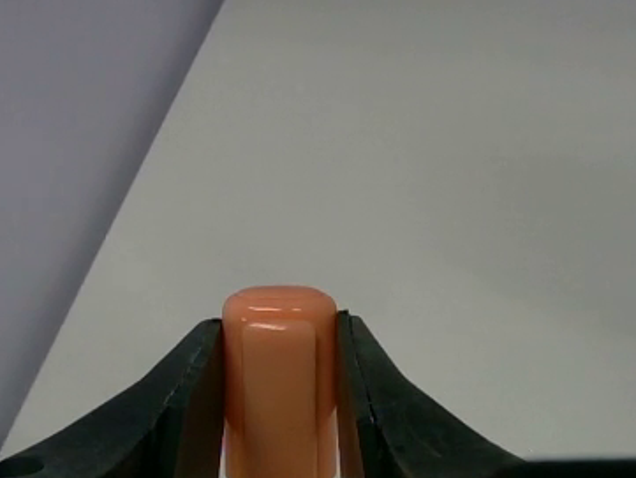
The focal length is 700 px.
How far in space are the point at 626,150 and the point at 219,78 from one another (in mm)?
371

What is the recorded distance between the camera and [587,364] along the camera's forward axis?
354mm

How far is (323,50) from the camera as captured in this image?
563 mm

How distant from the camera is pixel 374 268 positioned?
0.45m

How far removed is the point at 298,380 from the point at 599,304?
0.27 meters

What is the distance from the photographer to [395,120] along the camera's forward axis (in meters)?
0.49

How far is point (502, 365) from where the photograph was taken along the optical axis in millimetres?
379

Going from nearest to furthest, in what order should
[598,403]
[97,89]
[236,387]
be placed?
1. [236,387]
2. [598,403]
3. [97,89]

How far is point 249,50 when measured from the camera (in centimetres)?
62.2

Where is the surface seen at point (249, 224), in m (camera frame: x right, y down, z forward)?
(-0.053, -0.011, 0.535)

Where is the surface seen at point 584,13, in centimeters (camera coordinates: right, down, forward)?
(16.6, -14.0, 43.5)

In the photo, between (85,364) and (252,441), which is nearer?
(252,441)

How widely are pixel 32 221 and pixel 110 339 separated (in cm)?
13.0

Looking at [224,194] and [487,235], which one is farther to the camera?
[224,194]

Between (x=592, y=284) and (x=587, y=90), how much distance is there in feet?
0.40

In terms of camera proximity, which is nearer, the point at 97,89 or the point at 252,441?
the point at 252,441

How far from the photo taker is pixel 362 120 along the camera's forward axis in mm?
509

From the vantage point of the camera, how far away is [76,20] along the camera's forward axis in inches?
23.40

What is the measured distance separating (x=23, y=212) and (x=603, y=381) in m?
0.48

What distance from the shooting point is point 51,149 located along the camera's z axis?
607mm

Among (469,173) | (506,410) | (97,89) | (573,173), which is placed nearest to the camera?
(506,410)

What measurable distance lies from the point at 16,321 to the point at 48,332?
34 millimetres

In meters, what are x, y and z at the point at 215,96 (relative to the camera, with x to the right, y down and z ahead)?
(-0.092, -0.128, 0.625)
